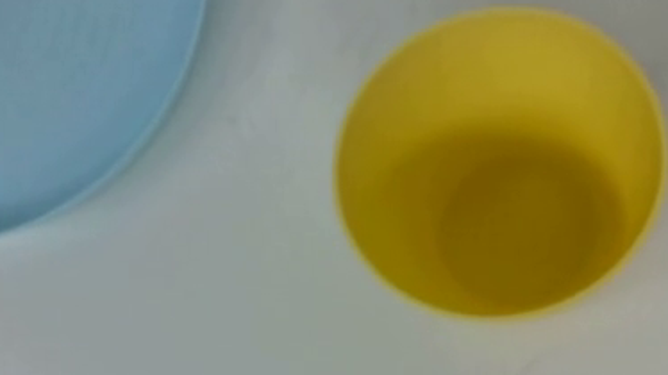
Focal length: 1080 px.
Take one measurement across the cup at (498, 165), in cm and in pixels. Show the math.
True span: about 8.7 cm
Edge pixels: (385, 279), (617, 47)
Span in pixels = sqrt((617 - 385)^2 + (279 - 47)^2) = 328 px
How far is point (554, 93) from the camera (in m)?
0.324
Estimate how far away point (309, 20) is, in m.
0.382
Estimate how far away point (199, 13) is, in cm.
39.1
